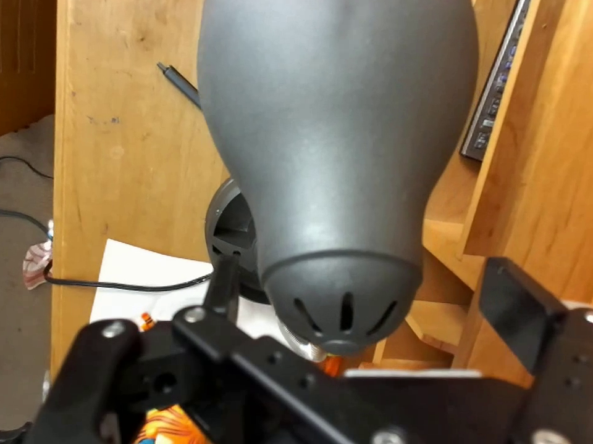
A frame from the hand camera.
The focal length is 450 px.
- lens-to-point (377, 272) distance: 147 mm
- direct distance point (42, 129)–point (360, 392): 1297 mm
- point (173, 254) camera range: 553 mm
- point (69, 261) depth: 535 mm
- less depth (point (360, 392) vs point (42, 129)): point (360, 392)
- camera range to point (179, 379): 114 mm
- point (70, 129) z distance from camera: 490 mm
- point (377, 272) / point (173, 254) distance: 443 mm
